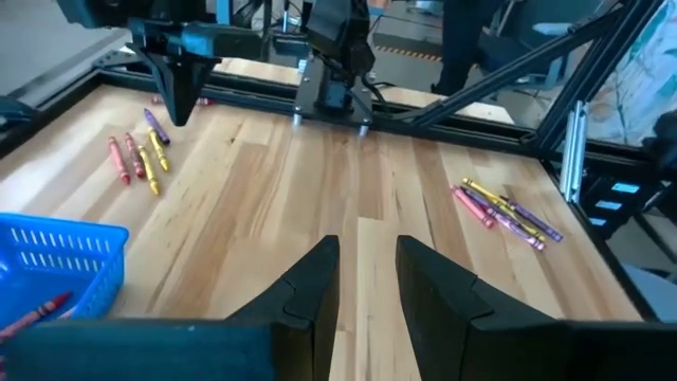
(1) Horizontal and vertical move so the jaws point at the blue basket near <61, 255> (centimetres)?
Solution: 24.5 to the left, 9.1 down
(2) how far forward along the gripper's axis is the blue basket relative to the finger tips
Measure in centimetres. Digits only.
Solution: 15.3
(3) The yellow crayon near <151, 178>: left or right of the hand?
Solution: left
(4) would 60 cm of forward travel leave the gripper short of the red crayon near <469, 202>
Yes or no?
Solution: No.
(5) Q: lateral offset of the red crayon near <469, 202> from the end effector's fingertips. Measure in centimetres.
Solution: 16.1 to the right
